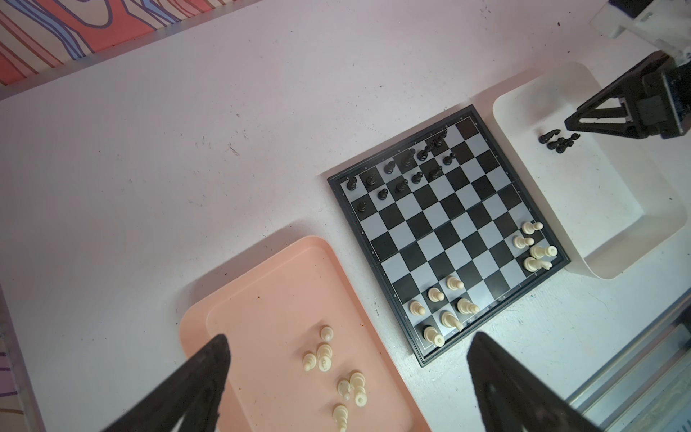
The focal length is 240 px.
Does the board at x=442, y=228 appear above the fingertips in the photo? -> Yes.
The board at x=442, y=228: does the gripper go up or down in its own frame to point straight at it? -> Go down.
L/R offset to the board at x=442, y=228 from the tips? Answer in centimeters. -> I'd say 13.3 cm right.
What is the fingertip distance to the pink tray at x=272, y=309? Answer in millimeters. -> Something like 240 mm.
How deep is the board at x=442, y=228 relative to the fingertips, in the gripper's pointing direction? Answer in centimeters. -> It's 21.9 cm.
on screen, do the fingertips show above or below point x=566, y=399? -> In the picture, the fingertips are above point x=566, y=399.
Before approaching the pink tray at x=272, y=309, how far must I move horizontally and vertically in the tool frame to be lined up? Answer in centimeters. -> You'd move 9.2 cm left and 15.1 cm down.
